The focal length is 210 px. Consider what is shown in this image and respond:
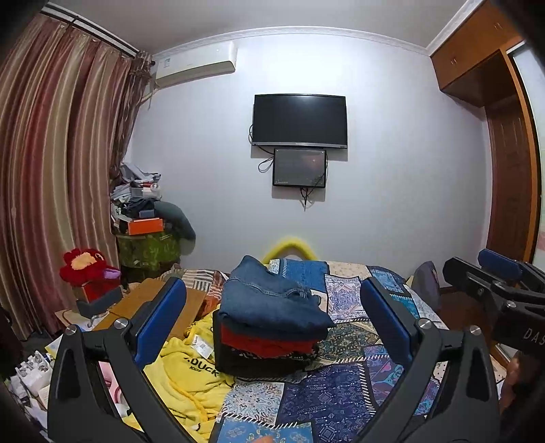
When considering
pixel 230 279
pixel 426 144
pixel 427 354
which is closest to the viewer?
pixel 427 354

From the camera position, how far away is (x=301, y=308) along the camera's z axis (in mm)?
401

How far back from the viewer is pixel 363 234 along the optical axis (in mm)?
1547

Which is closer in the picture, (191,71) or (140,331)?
(140,331)

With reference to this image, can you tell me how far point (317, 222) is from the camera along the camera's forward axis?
158.5 centimetres

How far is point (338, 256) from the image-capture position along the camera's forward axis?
1604mm

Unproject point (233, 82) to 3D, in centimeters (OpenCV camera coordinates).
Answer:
(-34.2, -117.1, 149.4)

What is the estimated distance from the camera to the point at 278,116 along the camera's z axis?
143.7 centimetres

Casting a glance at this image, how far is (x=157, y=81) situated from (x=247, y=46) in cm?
91.7

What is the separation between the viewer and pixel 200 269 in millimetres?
1785

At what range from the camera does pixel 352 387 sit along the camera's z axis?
0.311 metres

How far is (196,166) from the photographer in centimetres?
165.0

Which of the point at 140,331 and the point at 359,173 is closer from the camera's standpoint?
the point at 140,331

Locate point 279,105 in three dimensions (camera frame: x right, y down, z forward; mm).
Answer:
(45, -861, 1422)

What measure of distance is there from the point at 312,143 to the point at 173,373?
1.509 m

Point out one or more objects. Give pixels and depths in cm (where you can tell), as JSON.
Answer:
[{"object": "yellow hoodie", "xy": [183, 367], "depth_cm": 37.2}, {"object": "patchwork bedspread", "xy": [340, 402]}]

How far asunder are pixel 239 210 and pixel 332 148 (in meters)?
0.870

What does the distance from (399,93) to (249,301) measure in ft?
6.291
